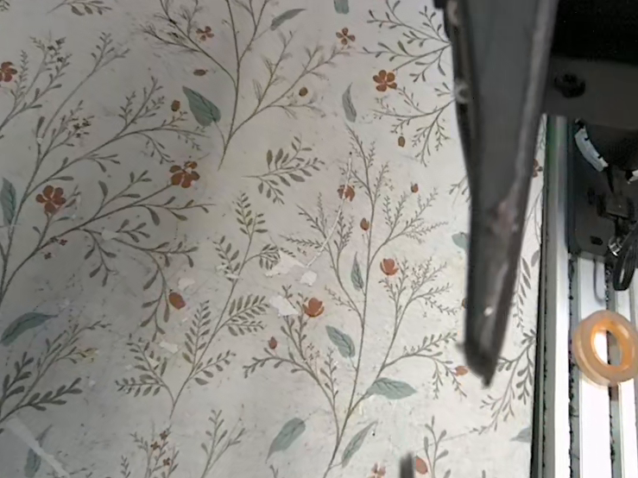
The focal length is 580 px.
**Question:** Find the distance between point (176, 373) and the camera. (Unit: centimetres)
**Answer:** 34.1 centimetres

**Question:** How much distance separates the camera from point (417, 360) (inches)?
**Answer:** 14.2 inches

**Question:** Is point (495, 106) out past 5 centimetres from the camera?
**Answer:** yes

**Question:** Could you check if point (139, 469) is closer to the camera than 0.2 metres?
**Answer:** no

